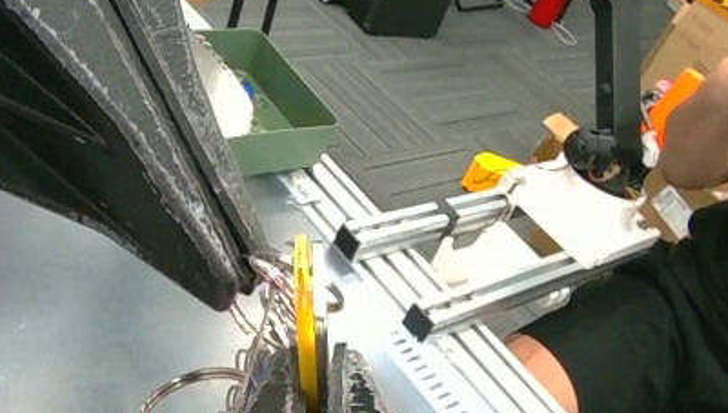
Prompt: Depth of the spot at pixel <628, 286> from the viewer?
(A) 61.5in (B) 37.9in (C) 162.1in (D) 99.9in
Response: (B) 37.9in

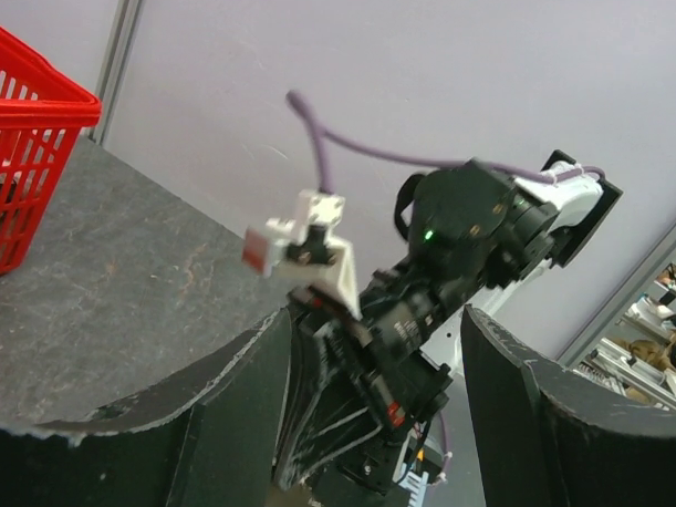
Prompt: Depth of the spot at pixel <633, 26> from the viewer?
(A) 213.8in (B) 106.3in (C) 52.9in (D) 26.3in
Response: (D) 26.3in

